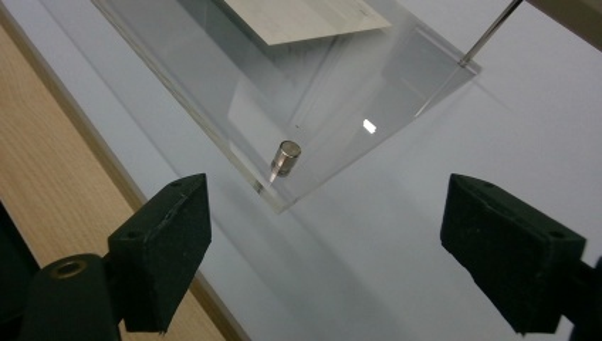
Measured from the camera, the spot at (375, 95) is 8 inches away.
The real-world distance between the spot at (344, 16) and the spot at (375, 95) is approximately 3 inches.
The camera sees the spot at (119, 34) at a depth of 7 inches.
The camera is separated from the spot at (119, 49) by 7 inches.
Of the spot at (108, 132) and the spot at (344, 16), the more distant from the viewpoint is the spot at (344, 16).
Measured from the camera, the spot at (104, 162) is 6 inches away.
